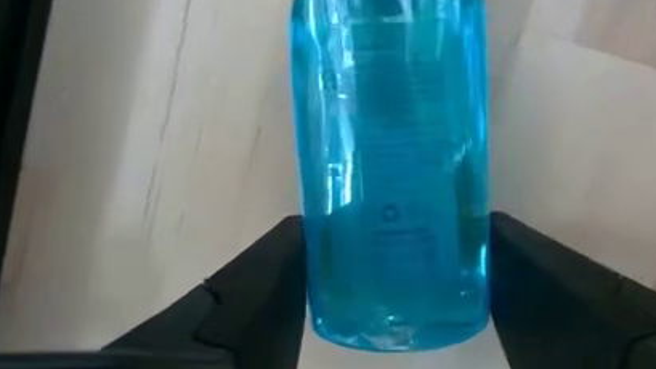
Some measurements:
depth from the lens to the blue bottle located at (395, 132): 87 millimeters.
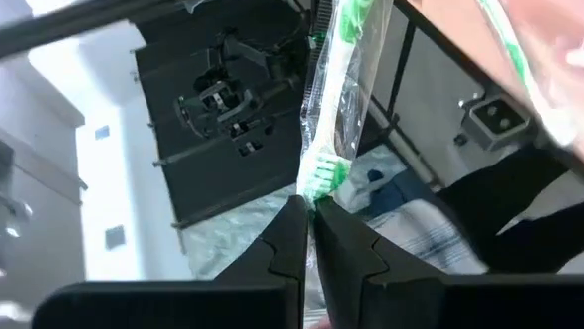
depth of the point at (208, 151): 2570 millimeters.
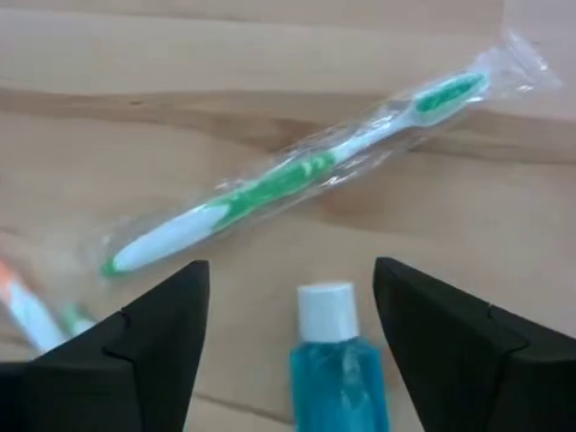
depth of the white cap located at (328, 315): 153 millimeters.
